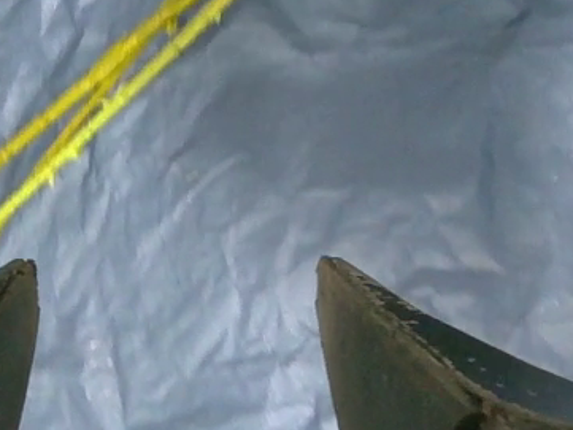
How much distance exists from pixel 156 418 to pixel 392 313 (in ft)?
0.66

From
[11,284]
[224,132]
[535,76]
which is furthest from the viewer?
[224,132]

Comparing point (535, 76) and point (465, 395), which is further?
point (535, 76)

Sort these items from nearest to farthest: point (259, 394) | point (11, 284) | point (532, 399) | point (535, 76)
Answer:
1. point (532, 399)
2. point (11, 284)
3. point (535, 76)
4. point (259, 394)

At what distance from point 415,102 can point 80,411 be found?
0.19 metres

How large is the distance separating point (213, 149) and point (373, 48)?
0.07 m

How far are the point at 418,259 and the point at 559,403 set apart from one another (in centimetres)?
17.2

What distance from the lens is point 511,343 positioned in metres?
0.25

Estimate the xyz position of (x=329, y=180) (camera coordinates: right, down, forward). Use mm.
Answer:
(14, -13, 248)

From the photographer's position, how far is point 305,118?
0.807 ft

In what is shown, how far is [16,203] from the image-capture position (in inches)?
10.89

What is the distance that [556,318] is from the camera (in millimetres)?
243

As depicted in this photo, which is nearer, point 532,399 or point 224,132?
point 532,399

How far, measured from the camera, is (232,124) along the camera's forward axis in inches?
9.85

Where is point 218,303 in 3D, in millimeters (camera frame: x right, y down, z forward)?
(-27, 34, 268)

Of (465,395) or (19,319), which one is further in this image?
(19,319)

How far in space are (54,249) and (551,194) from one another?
0.19 m

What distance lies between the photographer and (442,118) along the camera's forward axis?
23.8cm

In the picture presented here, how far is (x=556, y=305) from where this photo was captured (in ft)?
0.79

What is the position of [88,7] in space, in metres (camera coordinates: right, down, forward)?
(-0.077, -0.081, 0.255)

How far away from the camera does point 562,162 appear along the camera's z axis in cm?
23.3

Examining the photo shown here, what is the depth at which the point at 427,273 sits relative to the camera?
0.813 ft

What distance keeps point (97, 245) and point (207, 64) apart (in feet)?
0.29
